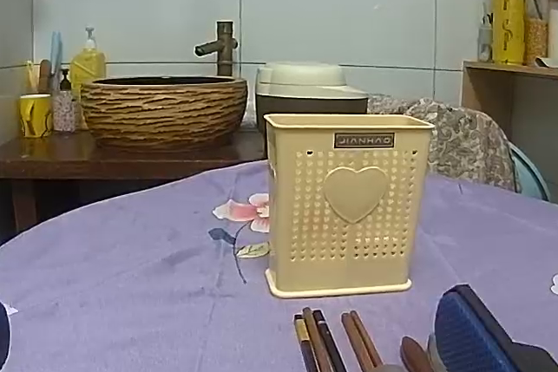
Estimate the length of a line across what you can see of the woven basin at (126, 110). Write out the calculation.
Physical span ~ 34.7 cm
Edges: (82, 112), (243, 112)
Span in pixels = 243 - 82 = 161 px
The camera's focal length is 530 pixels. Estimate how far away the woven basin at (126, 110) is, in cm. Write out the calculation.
Depth = focal length * physical span / span in pixels = 530 * 34.7 / 161 = 114.2 cm
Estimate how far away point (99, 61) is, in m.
1.41
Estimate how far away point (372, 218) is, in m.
0.45
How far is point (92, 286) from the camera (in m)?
0.46
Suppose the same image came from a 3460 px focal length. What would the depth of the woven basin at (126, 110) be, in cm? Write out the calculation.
Depth = focal length * physical span / span in pixels = 3460 * 34.7 / 161 = 745.7 cm
